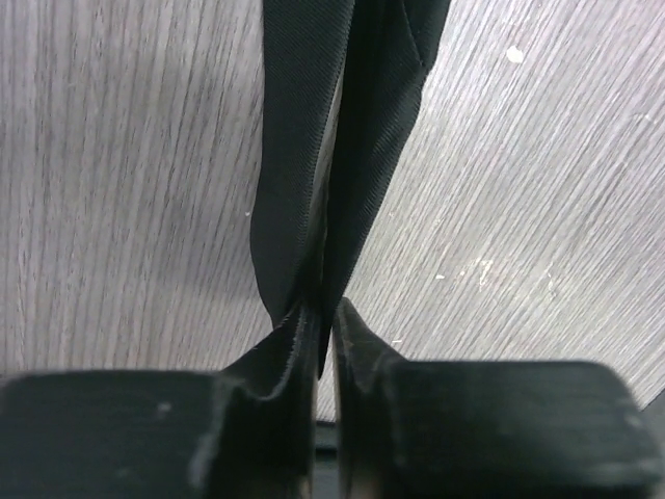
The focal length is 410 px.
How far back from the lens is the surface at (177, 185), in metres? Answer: approx. 0.125 metres
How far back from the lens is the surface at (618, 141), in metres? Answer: approx. 0.144 metres
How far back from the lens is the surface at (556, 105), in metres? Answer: approx. 0.133 metres
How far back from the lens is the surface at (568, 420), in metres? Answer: approx. 0.032 metres
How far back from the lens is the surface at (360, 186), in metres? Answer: approx. 0.128 metres
